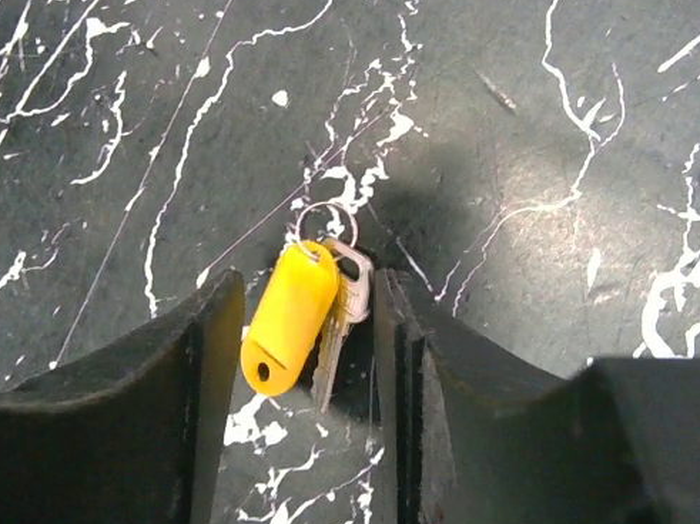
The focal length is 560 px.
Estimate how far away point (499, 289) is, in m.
0.160
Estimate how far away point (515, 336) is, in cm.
16.0
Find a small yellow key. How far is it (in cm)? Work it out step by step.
Location: (301, 289)
Opposite edges: (256, 391), (322, 245)
Apparent size = √((322 - 256)² + (391 - 245)²) = 160 px
Physical size ≈ 4.9 cm
Depth = focal length · physical size / apparent size = 560 · 4.9 / 160 = 17.1 cm
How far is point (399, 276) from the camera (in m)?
0.135
